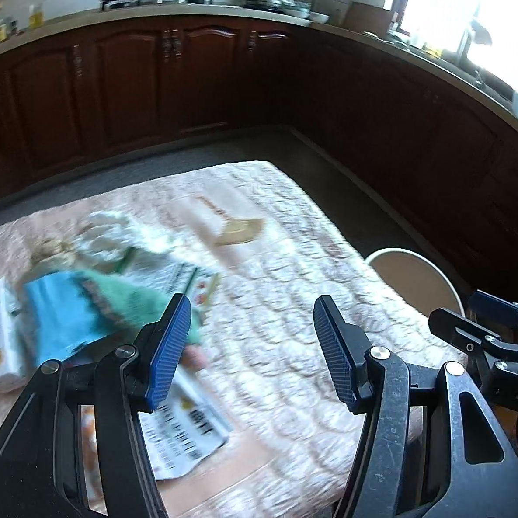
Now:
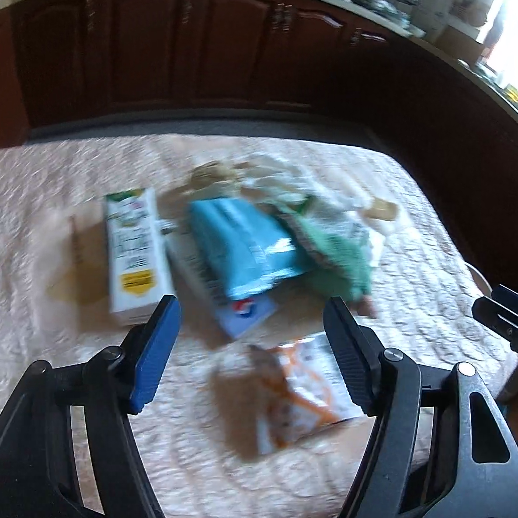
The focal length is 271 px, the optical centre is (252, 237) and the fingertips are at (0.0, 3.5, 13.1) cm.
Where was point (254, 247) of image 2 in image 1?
[57, 320]
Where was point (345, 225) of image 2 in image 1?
[169, 269]
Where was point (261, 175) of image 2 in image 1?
[95, 237]
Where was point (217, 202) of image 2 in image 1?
[42, 280]
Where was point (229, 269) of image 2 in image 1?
[40, 343]
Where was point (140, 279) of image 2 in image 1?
out of view
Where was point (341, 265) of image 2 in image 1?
[134, 324]
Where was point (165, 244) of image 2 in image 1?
[16, 324]
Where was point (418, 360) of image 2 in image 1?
[290, 402]
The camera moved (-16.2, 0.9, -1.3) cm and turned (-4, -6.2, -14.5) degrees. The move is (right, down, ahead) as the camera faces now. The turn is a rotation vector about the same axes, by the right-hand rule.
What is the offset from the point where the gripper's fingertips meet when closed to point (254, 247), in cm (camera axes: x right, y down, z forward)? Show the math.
Same point in image 1: (57, 320)
Lens distortion: too large to triangulate
Depth ≈ 21.5 cm
Right of the camera = (x - centre x) × depth / focal length = (254 - 252) × 21.5 / 271 = 0.2 cm
Down from the camera = (y - centre y) × depth / focal length = (247 - 237) × 21.5 / 271 = 0.8 cm
Offset = (right, down, depth) - fingertips = (0.2, 0.8, 21.5) - (0.0, 3.5, 13.1) = (0.2, -2.7, 8.4) cm
Between the fingers? no
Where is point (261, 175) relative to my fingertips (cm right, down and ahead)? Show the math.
Same point in image 1: (95, 237)
Lens distortion: too large to triangulate
Depth ≈ 32.3 cm
Right of the camera ≈ 1.2 cm
Down from the camera ≈ -7.5 cm
Offset = (right, down, depth) - fingertips = (1.2, -7.5, 32.3) - (0.0, 3.5, 13.1) = (1.2, -11.0, 19.2) cm
Between the fingers? no
